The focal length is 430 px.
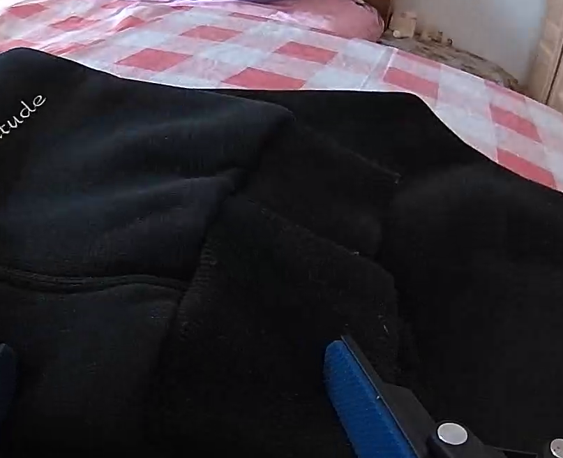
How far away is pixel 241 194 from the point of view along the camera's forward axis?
152mm

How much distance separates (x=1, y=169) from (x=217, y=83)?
213 mm

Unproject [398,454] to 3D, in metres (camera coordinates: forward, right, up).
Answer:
(0.073, 0.025, -0.042)

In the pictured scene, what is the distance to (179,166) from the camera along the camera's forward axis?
165 mm

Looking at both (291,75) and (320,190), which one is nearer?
(320,190)

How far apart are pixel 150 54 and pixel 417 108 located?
10.61 inches

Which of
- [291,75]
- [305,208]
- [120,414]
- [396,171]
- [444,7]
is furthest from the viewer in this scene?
[444,7]

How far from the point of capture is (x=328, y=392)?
0.371ft

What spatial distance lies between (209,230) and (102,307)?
0.133ft

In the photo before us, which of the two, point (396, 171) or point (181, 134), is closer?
point (181, 134)

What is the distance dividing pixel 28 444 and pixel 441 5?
6.240ft

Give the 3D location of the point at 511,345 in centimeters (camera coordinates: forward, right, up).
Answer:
(15.7, 9.9, -4.6)

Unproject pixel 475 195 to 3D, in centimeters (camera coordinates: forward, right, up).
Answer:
(21.9, 10.8, 1.8)

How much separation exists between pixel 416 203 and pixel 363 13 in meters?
1.328

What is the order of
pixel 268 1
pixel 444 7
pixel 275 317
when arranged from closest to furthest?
pixel 275 317 → pixel 268 1 → pixel 444 7

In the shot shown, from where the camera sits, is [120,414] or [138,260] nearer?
[120,414]

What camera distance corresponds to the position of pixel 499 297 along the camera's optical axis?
17.5 centimetres

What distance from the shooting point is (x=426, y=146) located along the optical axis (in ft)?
0.809

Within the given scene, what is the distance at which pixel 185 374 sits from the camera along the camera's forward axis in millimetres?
104

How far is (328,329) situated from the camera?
0.128 meters

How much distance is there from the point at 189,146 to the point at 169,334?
8.8 cm

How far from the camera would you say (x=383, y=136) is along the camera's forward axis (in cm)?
24.5

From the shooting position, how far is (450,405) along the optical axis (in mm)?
137
